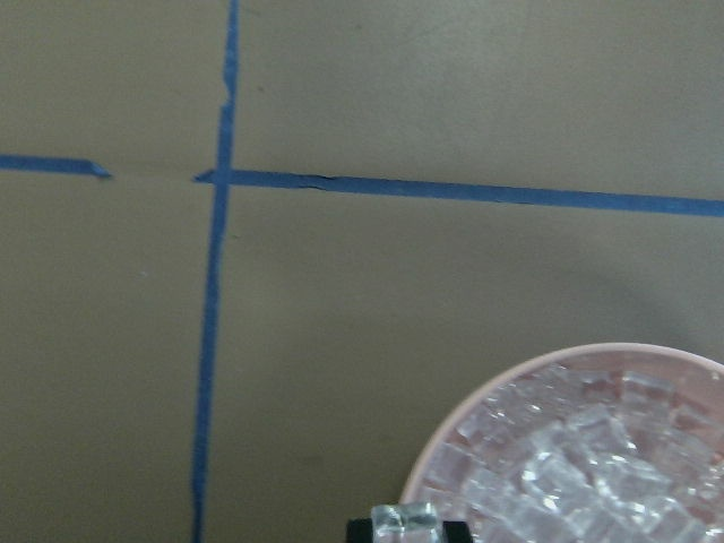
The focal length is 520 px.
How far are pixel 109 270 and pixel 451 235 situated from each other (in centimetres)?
22.1

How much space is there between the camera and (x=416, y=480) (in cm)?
22.7

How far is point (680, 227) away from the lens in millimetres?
321

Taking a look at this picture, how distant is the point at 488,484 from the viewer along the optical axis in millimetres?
263

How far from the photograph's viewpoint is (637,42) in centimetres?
32.9

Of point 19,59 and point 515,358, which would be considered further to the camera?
point 19,59

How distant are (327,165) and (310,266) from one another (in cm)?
6.5

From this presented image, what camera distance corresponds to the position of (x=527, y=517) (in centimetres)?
25.5

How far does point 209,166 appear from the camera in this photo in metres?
0.338

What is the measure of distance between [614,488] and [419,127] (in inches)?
9.02

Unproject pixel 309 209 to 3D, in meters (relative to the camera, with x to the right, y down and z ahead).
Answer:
(-0.034, -0.038, 0.333)

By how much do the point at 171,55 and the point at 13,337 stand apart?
0.210 metres

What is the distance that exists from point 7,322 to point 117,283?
77 millimetres

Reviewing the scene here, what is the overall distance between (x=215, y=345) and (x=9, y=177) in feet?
0.583

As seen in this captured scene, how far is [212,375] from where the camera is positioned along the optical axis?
1.085ft

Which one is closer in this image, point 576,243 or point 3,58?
point 576,243

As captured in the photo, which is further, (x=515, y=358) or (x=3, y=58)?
(x=3, y=58)

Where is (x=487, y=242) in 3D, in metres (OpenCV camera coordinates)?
(0.077, -0.017, 0.327)

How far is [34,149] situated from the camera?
34.4 centimetres

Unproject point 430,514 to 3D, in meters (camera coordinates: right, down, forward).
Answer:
(0.019, 0.070, 0.151)

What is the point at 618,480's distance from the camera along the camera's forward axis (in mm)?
254
